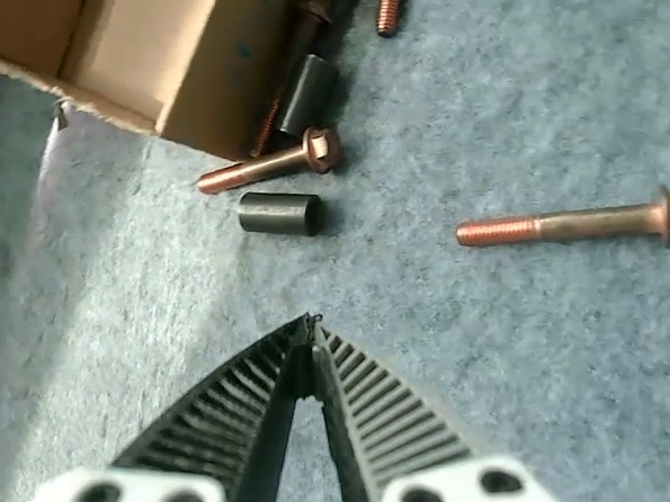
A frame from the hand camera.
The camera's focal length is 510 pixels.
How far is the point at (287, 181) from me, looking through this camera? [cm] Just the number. 23.2
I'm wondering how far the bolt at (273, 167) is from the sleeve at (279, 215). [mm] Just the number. 25
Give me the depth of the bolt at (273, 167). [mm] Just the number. 225
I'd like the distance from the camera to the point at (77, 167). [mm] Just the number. 296
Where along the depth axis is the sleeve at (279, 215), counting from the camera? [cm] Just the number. 21.5
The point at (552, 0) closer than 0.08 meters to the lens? No
